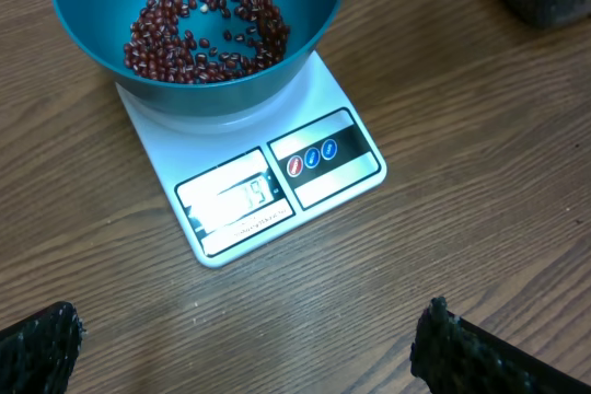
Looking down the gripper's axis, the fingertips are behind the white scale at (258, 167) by 16.4 centimeters.
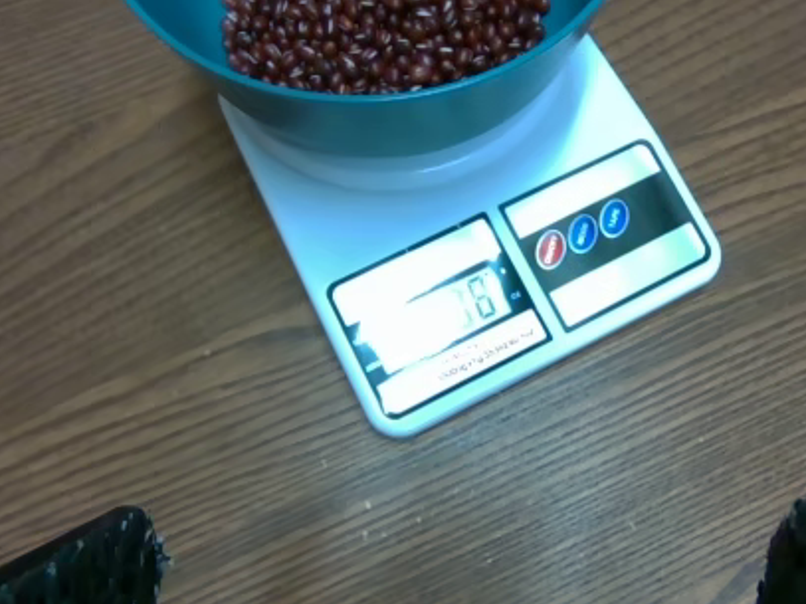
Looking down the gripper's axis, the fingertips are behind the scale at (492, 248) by 16.3 centimeters.
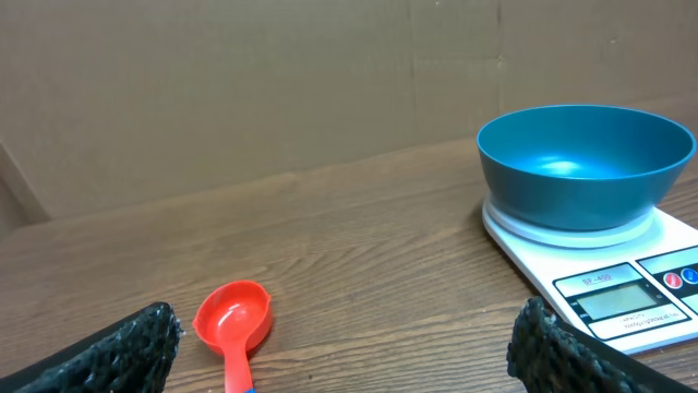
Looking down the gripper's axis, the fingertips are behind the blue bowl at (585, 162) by 28.7 centimeters.
